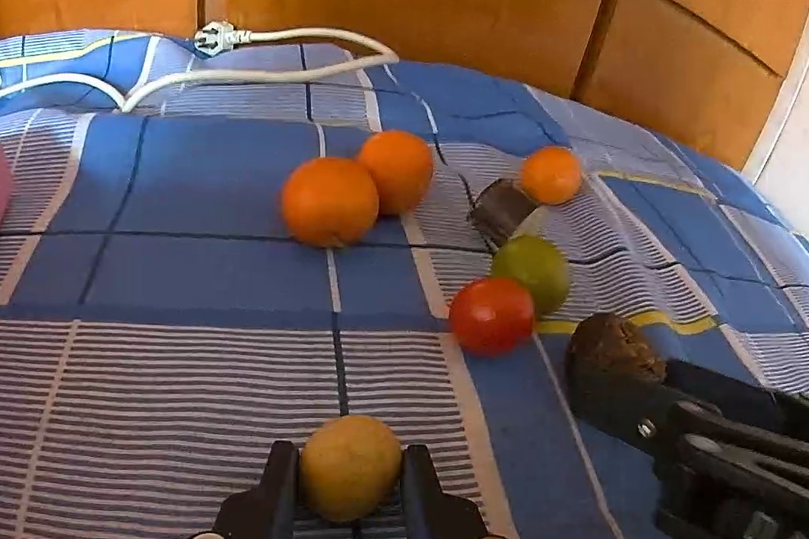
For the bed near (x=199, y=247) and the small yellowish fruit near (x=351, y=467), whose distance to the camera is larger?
the bed
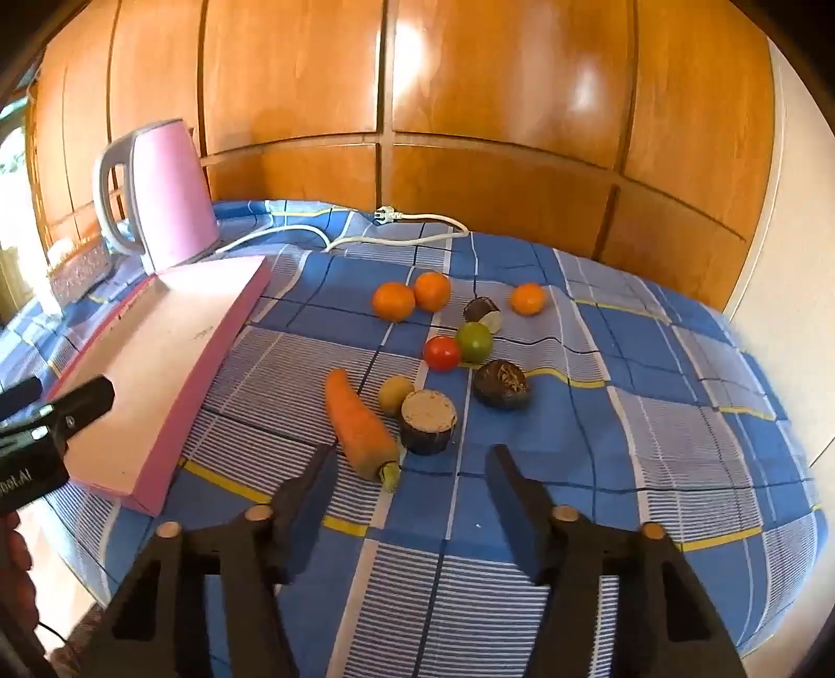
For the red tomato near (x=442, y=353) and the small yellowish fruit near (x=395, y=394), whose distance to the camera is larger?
the red tomato
